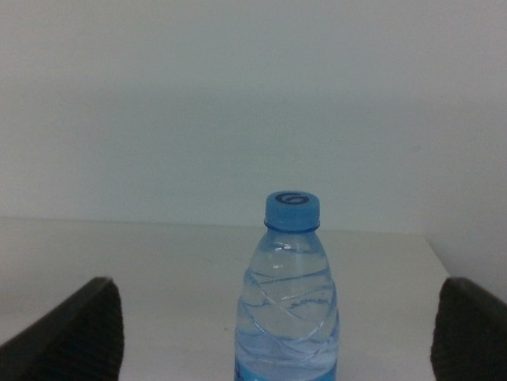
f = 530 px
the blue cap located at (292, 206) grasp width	3.1 cm.
